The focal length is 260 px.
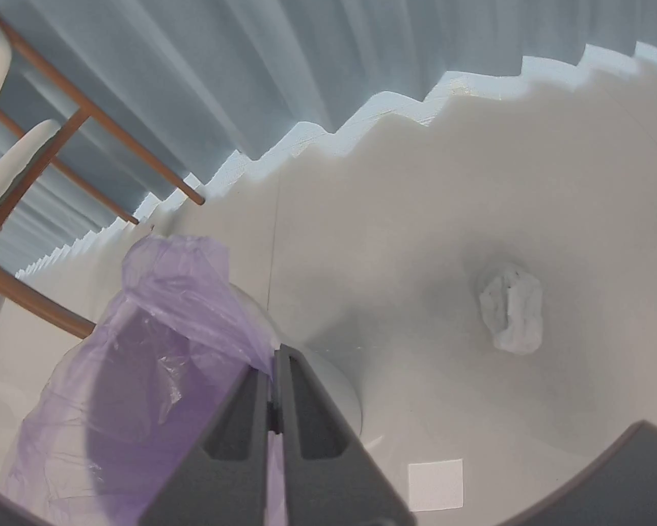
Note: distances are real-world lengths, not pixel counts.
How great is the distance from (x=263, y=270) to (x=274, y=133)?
34.9cm

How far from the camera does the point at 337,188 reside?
526 millimetres

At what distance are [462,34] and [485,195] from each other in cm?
35.9

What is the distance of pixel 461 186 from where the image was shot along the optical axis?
0.42 meters

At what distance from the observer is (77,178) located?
1.856 feet

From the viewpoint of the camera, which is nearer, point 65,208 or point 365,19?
point 365,19

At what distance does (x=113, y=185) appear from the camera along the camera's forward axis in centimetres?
67.6

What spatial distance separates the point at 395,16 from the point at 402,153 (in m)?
0.26

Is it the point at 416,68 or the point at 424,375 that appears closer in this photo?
the point at 424,375

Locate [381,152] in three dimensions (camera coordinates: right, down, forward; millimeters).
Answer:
(117, -228, 529)

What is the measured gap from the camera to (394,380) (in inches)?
13.25

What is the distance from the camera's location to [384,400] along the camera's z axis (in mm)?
329

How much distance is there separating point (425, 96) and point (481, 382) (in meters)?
0.53

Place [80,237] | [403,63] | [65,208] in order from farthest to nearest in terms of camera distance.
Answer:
[80,237]
[65,208]
[403,63]

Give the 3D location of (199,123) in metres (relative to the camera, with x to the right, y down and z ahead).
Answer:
(-0.325, -0.355, 0.563)

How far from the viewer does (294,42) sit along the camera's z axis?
36.1cm

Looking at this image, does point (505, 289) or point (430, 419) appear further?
point (430, 419)

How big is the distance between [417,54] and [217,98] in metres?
0.42

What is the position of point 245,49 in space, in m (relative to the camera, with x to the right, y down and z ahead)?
(-0.158, -0.445, 0.424)

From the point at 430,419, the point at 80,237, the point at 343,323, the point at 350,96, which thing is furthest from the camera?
the point at 80,237

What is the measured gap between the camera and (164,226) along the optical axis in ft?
2.34

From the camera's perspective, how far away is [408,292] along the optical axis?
384 millimetres

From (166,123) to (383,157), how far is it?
519mm
